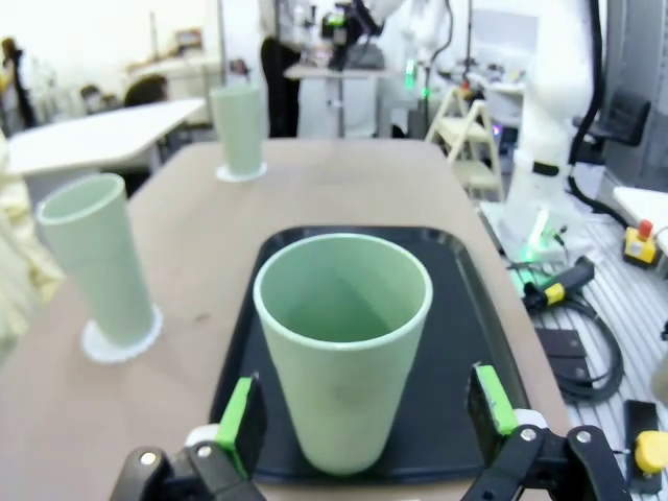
- The spot at 336,220 is how far from the camera? Round it.
- 55 cm
- Estimate depth: the spot at 302,436. Round it.
- 23 cm
- Which lies at a shorter distance from the camera: the spot at 225,221 or the cup at 343,354?
- the cup at 343,354
- Give me the depth of the spot at 373,99. Round it.
- 241 cm
- What's the camera's distance to the spot at 144,126? Round it.
- 106 cm
